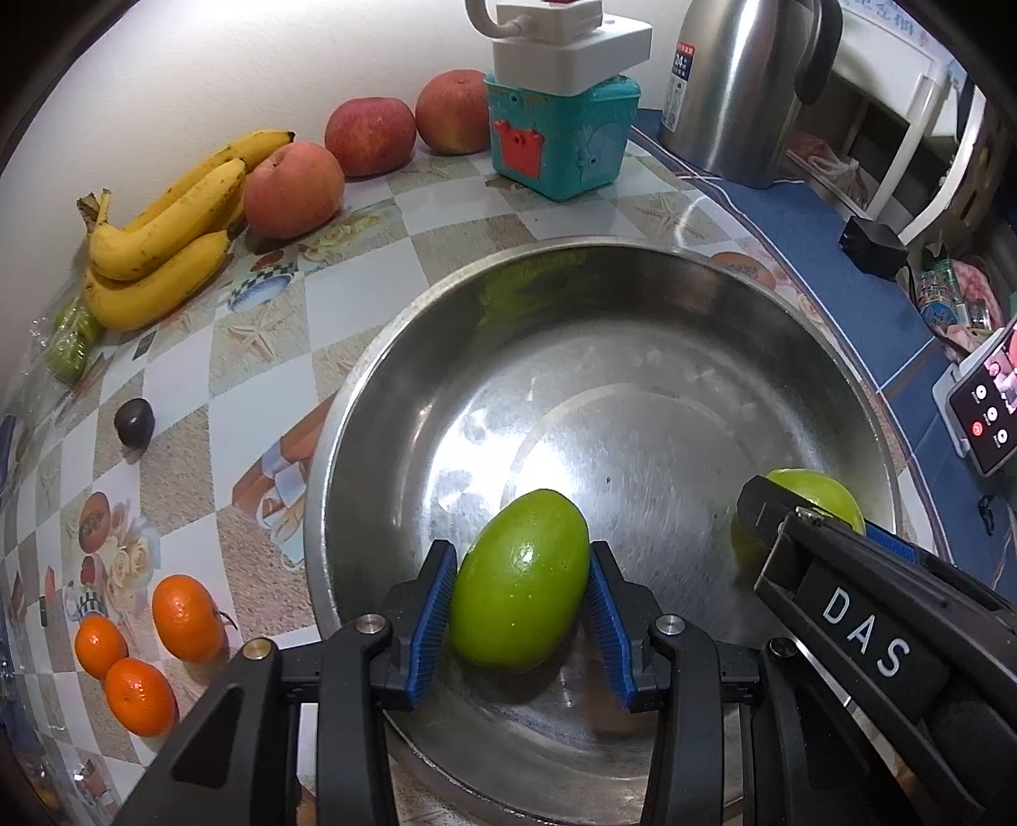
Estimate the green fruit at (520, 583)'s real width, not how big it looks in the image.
3cm

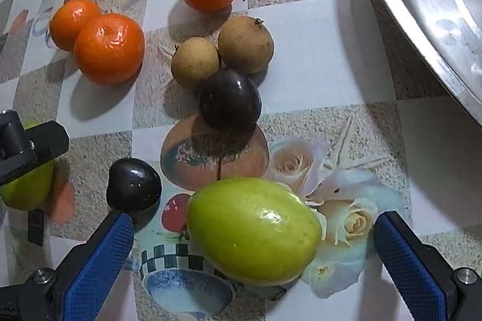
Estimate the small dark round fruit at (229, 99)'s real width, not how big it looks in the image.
3cm

